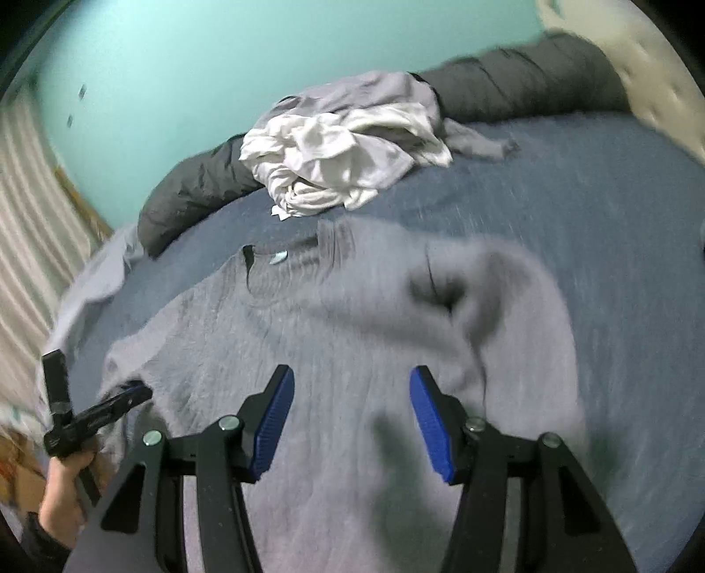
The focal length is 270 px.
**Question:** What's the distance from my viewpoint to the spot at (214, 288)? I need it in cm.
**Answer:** Approx. 41.4 cm.

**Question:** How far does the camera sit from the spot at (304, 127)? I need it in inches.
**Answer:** Approx. 14.9 in.

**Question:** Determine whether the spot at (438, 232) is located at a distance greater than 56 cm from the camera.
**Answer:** No.

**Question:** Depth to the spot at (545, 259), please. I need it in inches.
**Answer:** Approx. 8.1 in.

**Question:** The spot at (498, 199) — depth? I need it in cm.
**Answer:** Approx. 29.7 cm.

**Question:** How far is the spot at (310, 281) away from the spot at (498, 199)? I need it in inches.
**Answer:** Approx. 10.4 in.

